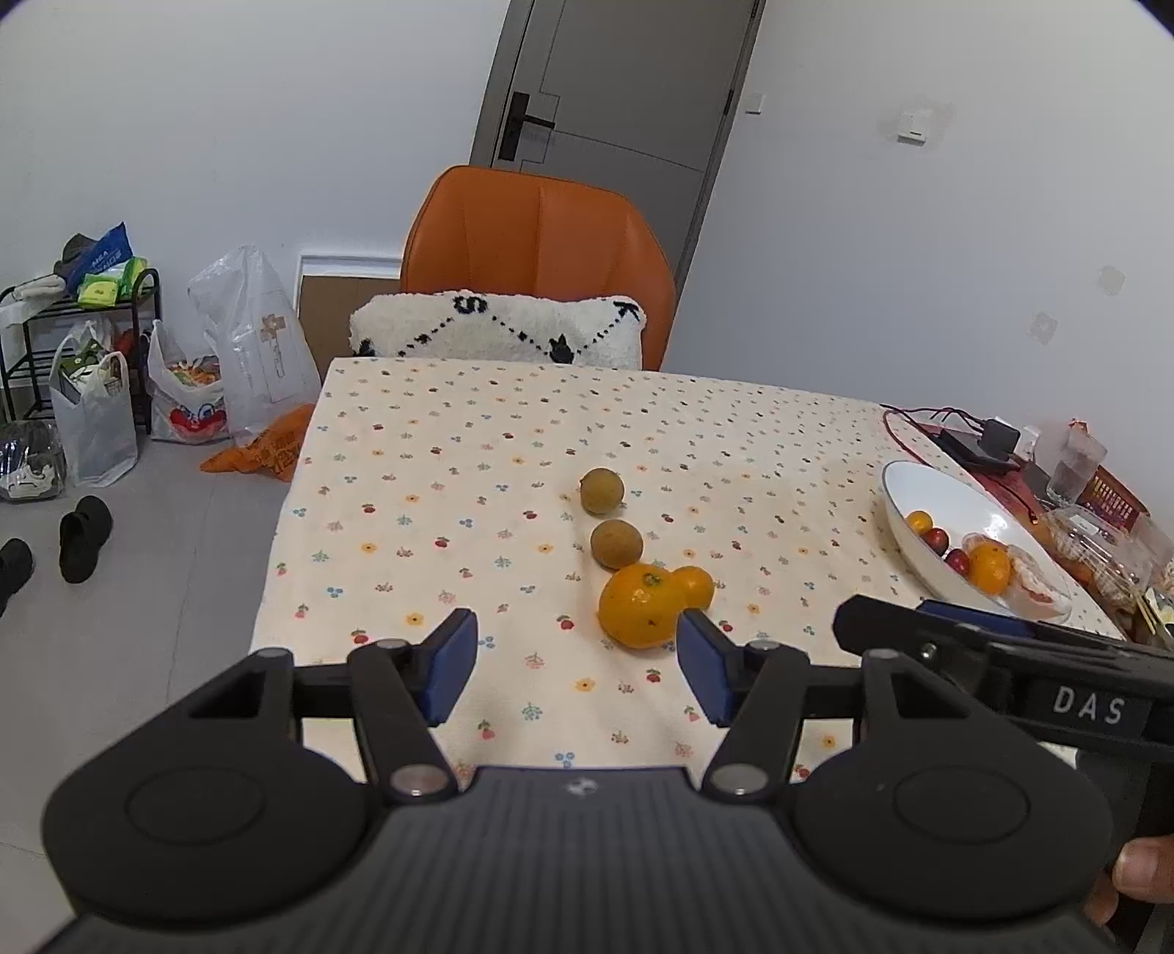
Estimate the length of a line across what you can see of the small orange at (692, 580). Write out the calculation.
True span: about 2.3 cm
Endpoints: (686, 565), (705, 608)
Span in the image = sqrt((705 - 686)^2 + (608 - 565)^2) = 47 px
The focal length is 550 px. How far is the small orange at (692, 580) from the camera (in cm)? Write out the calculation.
Distance = focal length * true span / span in the image = 550 * 2.3 / 47 = 26.9 cm
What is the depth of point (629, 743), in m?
0.195
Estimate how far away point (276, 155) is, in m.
1.244
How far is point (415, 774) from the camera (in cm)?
6.0
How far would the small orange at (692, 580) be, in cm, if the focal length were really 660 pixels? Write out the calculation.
Distance = focal length * true span / span in the image = 660 * 2.3 / 47 = 32.3 cm
